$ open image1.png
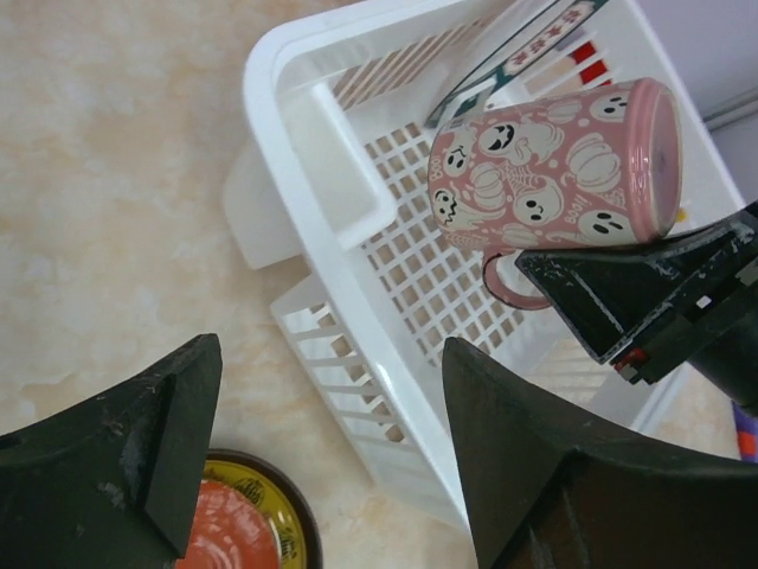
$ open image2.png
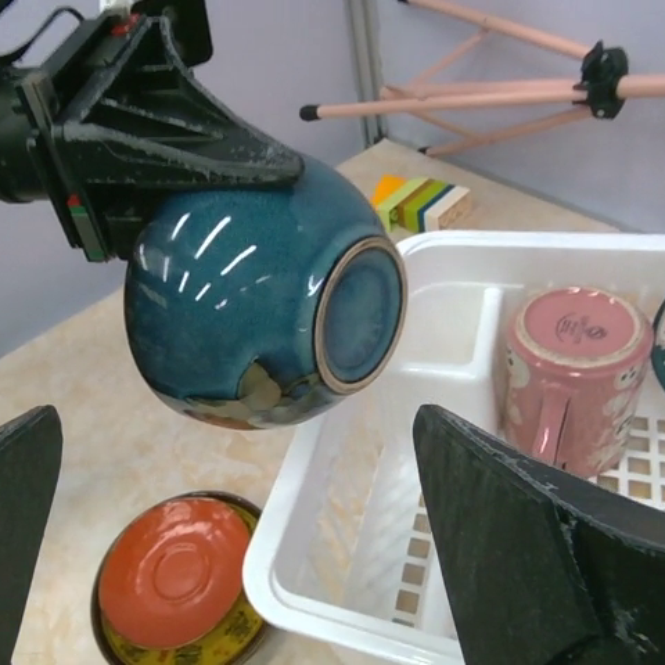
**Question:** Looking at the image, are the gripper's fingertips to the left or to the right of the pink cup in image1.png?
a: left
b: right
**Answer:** a

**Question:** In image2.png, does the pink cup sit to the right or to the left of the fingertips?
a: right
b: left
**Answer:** a

